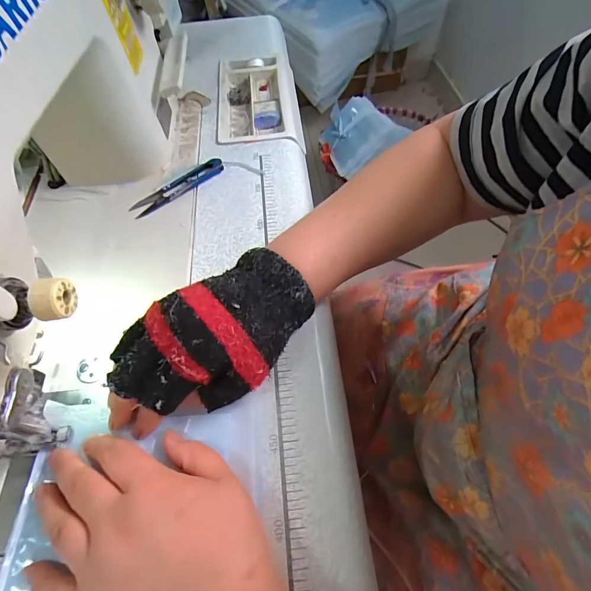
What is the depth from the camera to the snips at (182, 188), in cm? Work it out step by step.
Edges: (135, 218), (223, 165)
True size across the view ≈ 10.6 cm
Apparent size = √((223 - 135)² + (218 - 165)²) = 103 px
Focal length ≈ 360 px
Depth = focal length · true size / apparent size = 360 · 10.6 / 103 = 37.0 cm
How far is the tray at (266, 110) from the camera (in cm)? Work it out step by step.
Edges: (258, 57), (258, 141)
True size across the view ≈ 10.5 cm
Apparent size = 141 - 57 = 84 px
Depth = focal length · true size / apparent size = 360 · 10.5 / 84 = 45.0 cm
